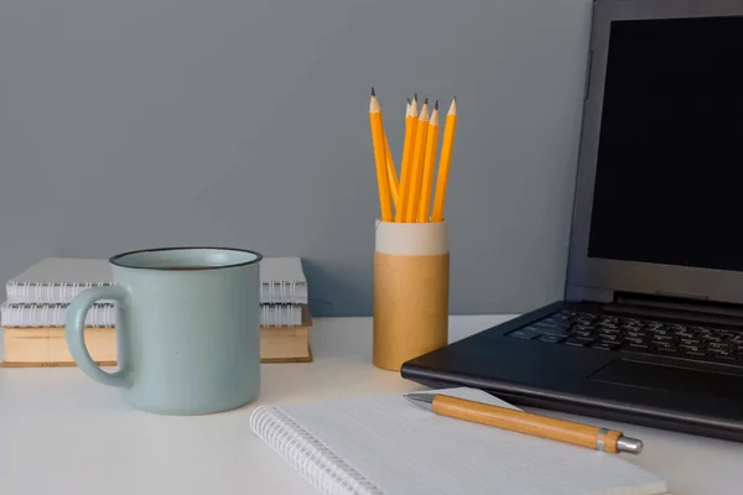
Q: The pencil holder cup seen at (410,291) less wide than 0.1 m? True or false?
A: true
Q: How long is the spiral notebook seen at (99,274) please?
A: 0.204 m
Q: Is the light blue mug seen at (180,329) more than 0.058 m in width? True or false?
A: true
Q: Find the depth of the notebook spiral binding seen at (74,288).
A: 0.859 m
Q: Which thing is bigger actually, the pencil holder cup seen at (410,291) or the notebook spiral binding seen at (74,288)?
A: the notebook spiral binding
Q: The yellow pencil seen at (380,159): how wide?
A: 0.008 m
